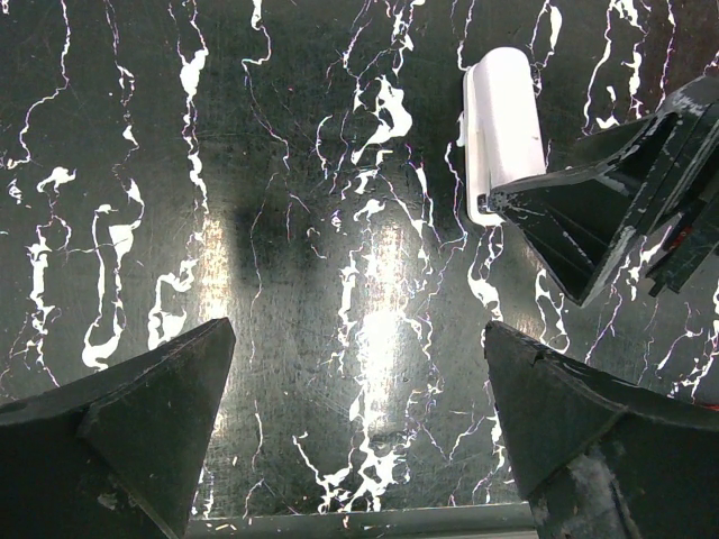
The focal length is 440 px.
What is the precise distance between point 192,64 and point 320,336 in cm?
18.9

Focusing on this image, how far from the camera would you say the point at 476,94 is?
274mm

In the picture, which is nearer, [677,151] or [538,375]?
[538,375]

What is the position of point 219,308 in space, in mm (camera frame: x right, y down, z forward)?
(-93, 23, 287)

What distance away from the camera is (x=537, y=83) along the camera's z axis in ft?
0.992

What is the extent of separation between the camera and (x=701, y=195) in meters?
0.175

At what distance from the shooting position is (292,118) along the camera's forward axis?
27.7cm

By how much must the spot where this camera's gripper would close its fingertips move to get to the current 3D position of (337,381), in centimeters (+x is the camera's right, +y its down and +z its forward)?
(-1.5, 5.7, 16.1)

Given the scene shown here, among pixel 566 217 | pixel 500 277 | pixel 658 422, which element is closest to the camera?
pixel 658 422

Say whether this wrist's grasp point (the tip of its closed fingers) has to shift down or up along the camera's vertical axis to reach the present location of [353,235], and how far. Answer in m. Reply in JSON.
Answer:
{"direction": "up", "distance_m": 0.045}

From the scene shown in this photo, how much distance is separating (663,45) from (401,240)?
0.240 meters

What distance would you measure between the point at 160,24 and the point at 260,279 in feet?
0.533

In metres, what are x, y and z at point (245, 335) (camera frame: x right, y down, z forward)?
(-0.077, 0.041, 0.293)

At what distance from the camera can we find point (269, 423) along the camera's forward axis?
306 millimetres

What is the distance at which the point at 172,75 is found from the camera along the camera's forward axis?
0.260m

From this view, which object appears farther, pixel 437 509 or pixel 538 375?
pixel 437 509

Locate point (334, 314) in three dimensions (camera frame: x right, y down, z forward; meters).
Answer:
(-0.018, 0.028, 0.302)

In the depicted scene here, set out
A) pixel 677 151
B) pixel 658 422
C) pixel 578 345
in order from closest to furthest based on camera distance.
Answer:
1. pixel 658 422
2. pixel 677 151
3. pixel 578 345

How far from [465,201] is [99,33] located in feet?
0.811

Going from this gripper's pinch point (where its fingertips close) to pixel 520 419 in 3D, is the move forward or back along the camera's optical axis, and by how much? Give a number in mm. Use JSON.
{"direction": "back", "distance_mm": 34}

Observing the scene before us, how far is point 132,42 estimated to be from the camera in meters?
0.253

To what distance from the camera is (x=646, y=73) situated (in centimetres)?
31.6

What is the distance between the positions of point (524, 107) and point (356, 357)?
193mm

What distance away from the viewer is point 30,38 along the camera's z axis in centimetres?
24.4

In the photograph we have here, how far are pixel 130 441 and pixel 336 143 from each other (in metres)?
0.233

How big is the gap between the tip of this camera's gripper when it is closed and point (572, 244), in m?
0.122
